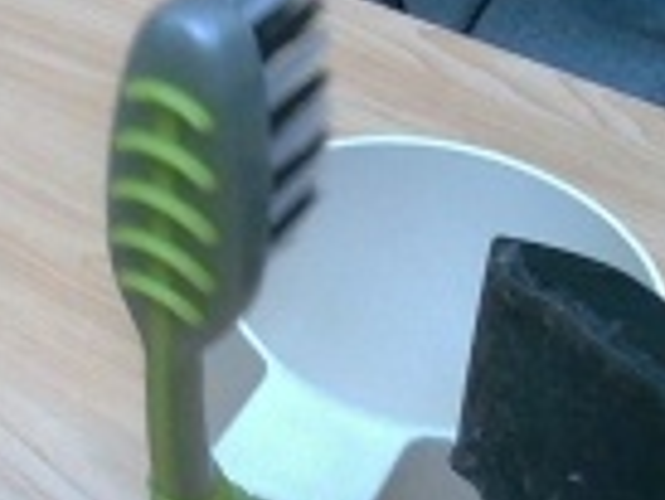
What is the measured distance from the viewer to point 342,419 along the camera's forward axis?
0.158 metres

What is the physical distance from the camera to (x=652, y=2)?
1.787 meters

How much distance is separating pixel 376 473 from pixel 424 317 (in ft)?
0.279

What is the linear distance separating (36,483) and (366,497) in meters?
0.132

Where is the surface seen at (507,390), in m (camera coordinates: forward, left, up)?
(0.101, -0.015, -0.013)

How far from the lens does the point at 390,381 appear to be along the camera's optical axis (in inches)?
9.60

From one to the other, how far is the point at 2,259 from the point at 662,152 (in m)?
0.230

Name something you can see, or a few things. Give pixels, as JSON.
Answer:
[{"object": "toothbrush", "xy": [201, 245]}]

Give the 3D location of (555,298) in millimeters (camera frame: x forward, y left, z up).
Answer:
(95, -18, -4)

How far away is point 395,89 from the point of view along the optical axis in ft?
1.338

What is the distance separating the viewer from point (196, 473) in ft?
0.351

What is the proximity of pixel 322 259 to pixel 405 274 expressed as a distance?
18mm

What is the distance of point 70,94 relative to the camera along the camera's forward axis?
1.242 feet

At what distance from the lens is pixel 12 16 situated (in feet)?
1.355

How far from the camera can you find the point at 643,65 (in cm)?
164.5
